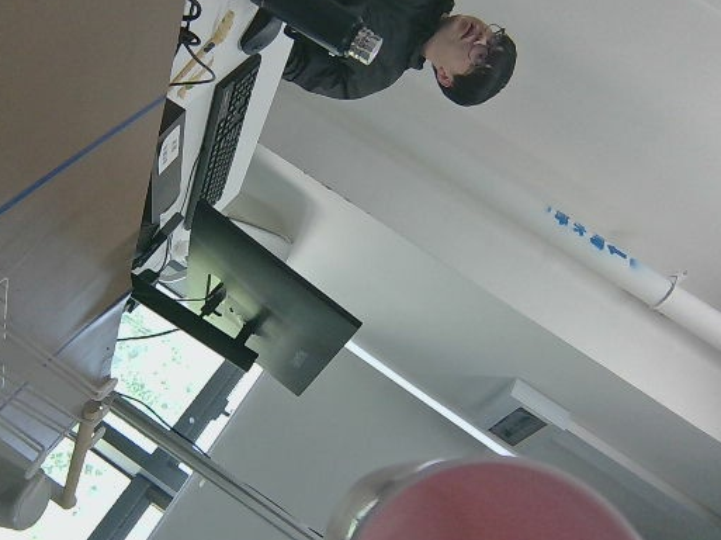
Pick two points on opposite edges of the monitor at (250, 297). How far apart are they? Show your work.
Actual span ≈ 30.8 cm
Opposite edges: (190, 250), (329, 359)
Span in pixels = sqrt((329 - 190)^2 + (359 - 250)^2) = 177 px
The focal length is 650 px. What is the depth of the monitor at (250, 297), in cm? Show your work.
Depth = focal length * actual span / span in pixels = 650 * 30.8 / 177 = 113.1 cm
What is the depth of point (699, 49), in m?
2.170
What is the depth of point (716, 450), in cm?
226.6
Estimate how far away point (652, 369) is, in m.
2.316
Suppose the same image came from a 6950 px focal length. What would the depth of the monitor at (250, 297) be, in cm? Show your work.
Depth = focal length * actual span / span in pixels = 6950 * 30.8 / 177 = 1209.4 cm
